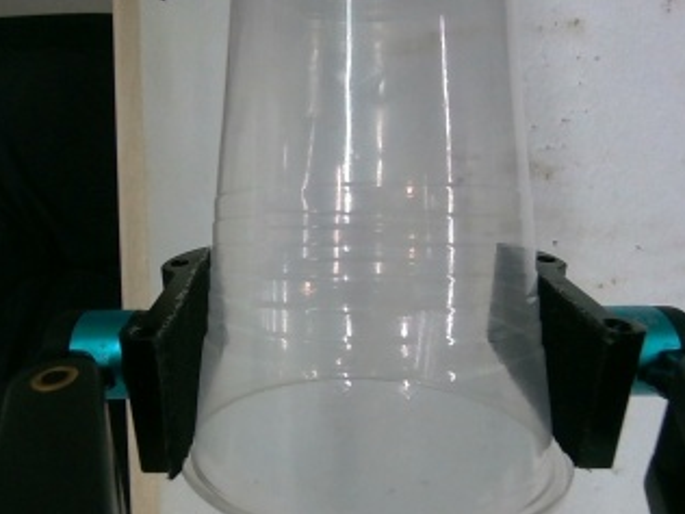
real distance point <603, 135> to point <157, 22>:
0.22 m
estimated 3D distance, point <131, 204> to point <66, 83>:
0.20 m
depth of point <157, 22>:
0.22 m
